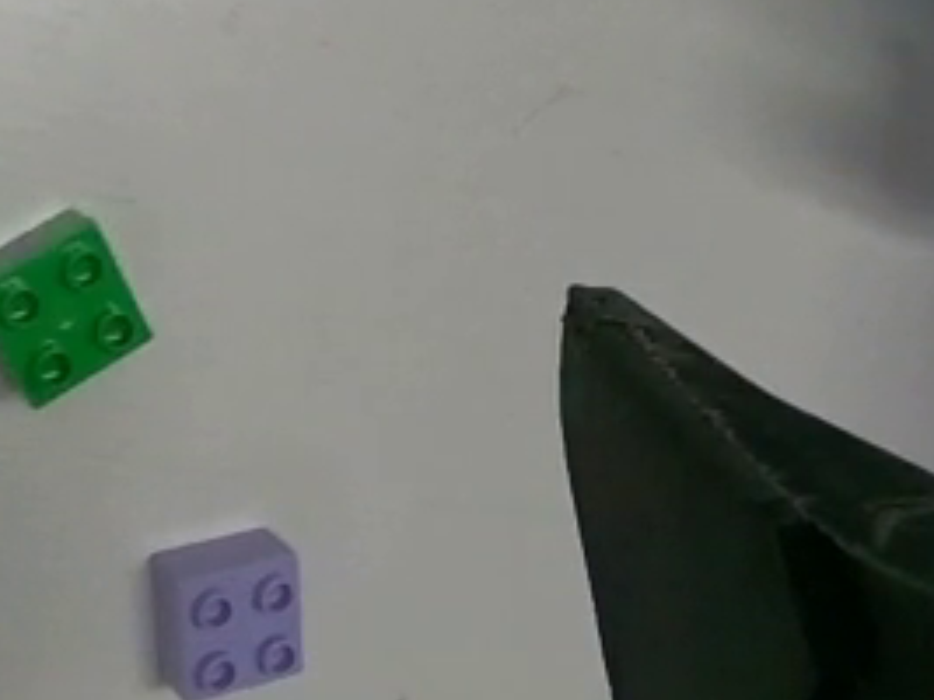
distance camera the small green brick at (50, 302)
30.0 cm
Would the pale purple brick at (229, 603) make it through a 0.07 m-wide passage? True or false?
true
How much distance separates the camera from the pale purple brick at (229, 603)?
32.4 cm
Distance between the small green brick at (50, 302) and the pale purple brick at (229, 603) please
8.6 cm
